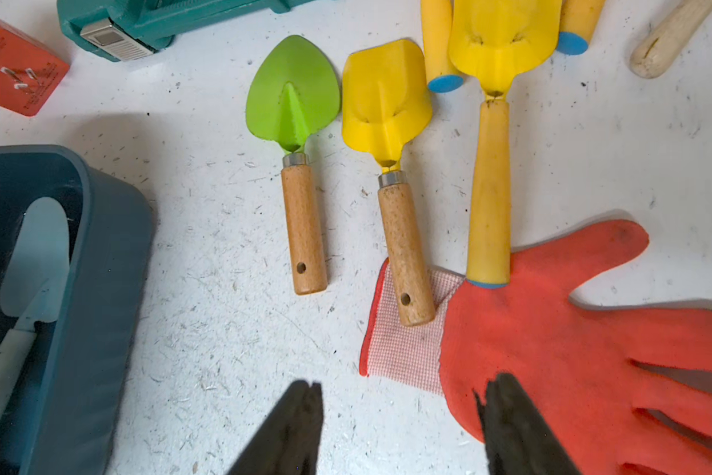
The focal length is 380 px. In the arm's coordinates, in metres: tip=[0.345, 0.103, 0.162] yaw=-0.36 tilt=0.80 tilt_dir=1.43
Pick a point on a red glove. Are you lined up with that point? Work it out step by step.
Red glove: pixel (608, 371)
Going straight down, the gripper lands at: (447, 352)
Offset right in the image ≈ 0.085 m
Offset up in the image ≈ -0.007 m
Image right, in the arm's axes = (cos(yaw), sin(yaw)) = (cos(-0.36), sin(-0.36)) = (0.936, -0.352)
Image up, in the arm's axes = (-sin(yaw), cos(yaw)) = (0.352, 0.936)
Move = offset right × image right + offset up × image up = 0.085 × (0.936, -0.352) + (-0.007) × (0.352, 0.936) = (0.077, -0.036) m
New position = tip + move = (0.345, 0.103) + (0.077, -0.036) = (0.422, 0.067) m
Length of the move = √(0.077² + (-0.036)²) = 0.085 m
Lined up (within 0.02 m)? 0.085 ≥ 0.02, so no
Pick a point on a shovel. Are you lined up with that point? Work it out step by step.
Shovel: pixel (33, 258)
Going straight down, the gripper lands at: (447, 352)
Offset right in the image ≈ -0.330 m
Offset up in the image ≈ 0.057 m
Image right, in the arm's axes = (cos(yaw), sin(yaw)) = (cos(-0.36), sin(-0.36)) = (0.936, -0.352)
Image up, in the arm's axes = (-sin(yaw), cos(yaw)) = (0.352, 0.936)
Move = offset right × image right + offset up × image up = -0.330 × (0.936, -0.352) + 0.057 × (0.352, 0.936) = (-0.289, 0.170) m
New position = tip + move = (0.345, 0.103) + (-0.289, 0.170) = (0.056, 0.273) m
Length of the move = √((-0.289)² + 0.170²) = 0.335 m
Lined up (within 0.02 m)? 0.335 ≥ 0.02, so no
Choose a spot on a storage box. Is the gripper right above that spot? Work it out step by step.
Storage box: pixel (98, 264)
Going straight down, the gripper lands at: (447, 352)
Offset right in the image ≈ -0.221 m
Offset up in the image ≈ 0.046 m
Image right, in the arm's axes = (cos(yaw), sin(yaw)) = (cos(-0.36), sin(-0.36)) = (0.936, -0.352)
Image up, in the arm's axes = (-sin(yaw), cos(yaw)) = (0.352, 0.936)
Move = offset right × image right + offset up × image up = -0.221 × (0.936, -0.352) + 0.046 × (0.352, 0.936) = (-0.191, 0.121) m
New position = tip + move = (0.345, 0.103) + (-0.191, 0.121) = (0.154, 0.224) m
Length of the move = √((-0.191)² + 0.121²) = 0.226 m
Lined up (within 0.02 m)? 0.226 ≥ 0.02, so no
